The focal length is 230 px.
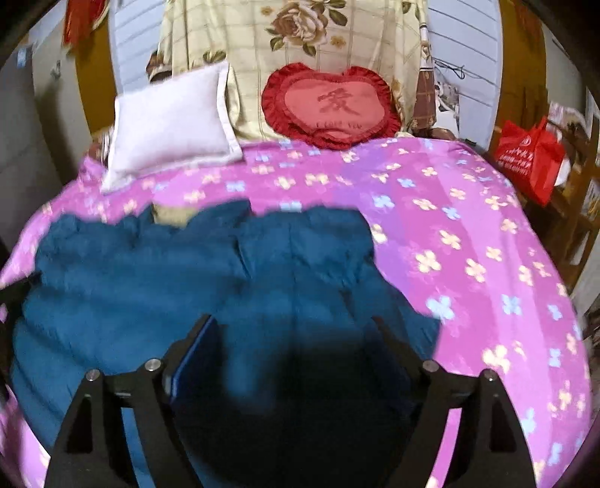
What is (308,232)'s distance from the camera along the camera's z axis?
17.6 centimetres

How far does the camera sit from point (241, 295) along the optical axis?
148mm

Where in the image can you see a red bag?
(529,158)

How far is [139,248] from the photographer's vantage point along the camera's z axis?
17.8 cm

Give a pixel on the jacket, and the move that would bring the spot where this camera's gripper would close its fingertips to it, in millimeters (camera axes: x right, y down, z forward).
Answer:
(188, 270), offset (-78, -26, 33)

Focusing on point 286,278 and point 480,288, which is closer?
point 286,278

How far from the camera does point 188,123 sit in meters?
0.495

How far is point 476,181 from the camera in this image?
0.381 m

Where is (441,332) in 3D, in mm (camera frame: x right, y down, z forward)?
(158, 79, 191)

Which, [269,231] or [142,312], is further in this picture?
[269,231]

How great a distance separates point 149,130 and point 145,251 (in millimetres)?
524

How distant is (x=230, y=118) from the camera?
0.597 metres

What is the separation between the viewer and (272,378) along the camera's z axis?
0.325 ft

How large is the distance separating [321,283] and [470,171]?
0.575 m

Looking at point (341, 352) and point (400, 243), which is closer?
point (341, 352)

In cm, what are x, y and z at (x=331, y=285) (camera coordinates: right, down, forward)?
(2.8, 1.9, 15.0)

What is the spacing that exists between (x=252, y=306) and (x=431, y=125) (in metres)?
0.782

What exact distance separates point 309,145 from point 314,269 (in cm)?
57.8

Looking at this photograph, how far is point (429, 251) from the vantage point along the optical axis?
10.70 inches
